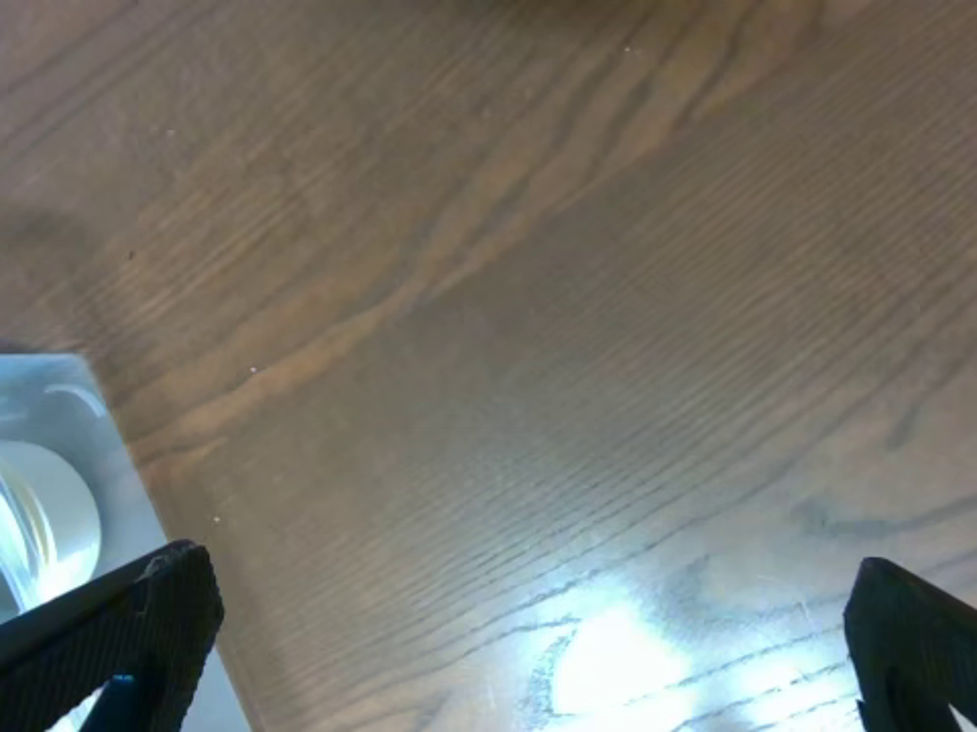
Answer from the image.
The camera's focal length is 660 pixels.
What is the lateral distance, with direction, from the gripper tips to the container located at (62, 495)? Answer in a sentence.
It comes to 0.225 m to the left.
Approach-axis distance from fingertips to the container, please. Tell me briefly.
0.189 m ahead.
